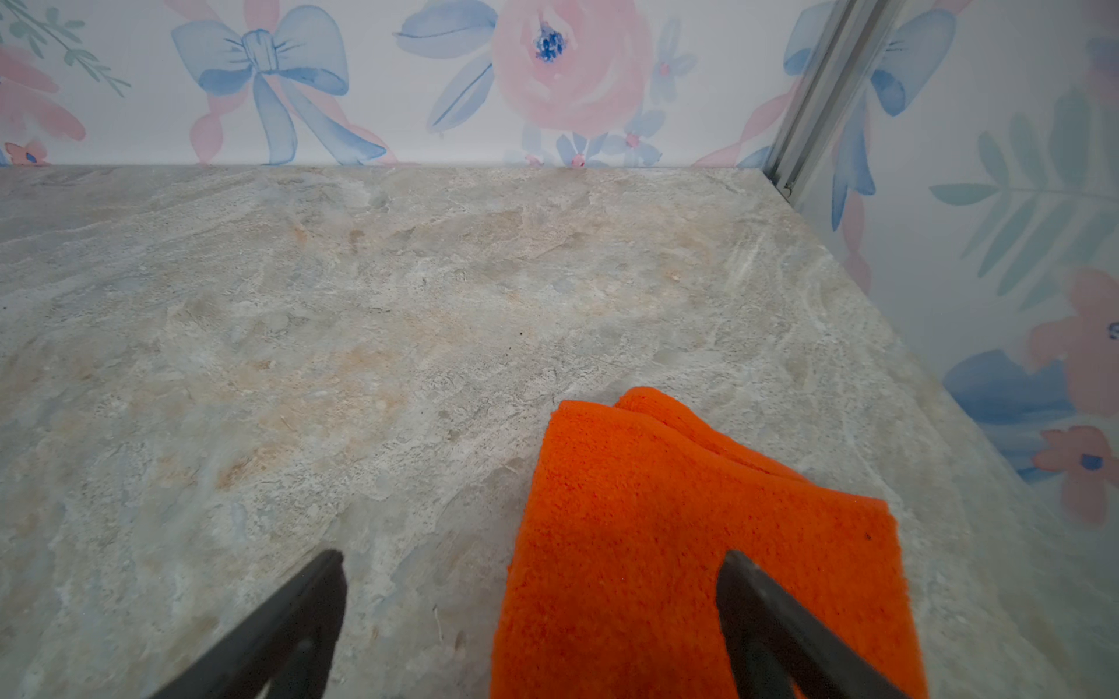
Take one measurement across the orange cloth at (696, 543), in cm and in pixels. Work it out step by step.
Physical size ≈ 15.5 cm
Edge pixels: (516, 543), (899, 543)
Apparent size = 899 - 516 = 383 px
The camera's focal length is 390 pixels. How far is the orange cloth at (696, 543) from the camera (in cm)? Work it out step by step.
Depth = focal length · physical size / apparent size = 390 · 15.5 / 383 = 15.8 cm
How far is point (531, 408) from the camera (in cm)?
21.8
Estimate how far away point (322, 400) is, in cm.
21.8
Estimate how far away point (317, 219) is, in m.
0.328
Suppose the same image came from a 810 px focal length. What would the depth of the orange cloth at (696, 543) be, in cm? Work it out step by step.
Depth = focal length · physical size / apparent size = 810 · 15.5 / 383 = 32.8 cm
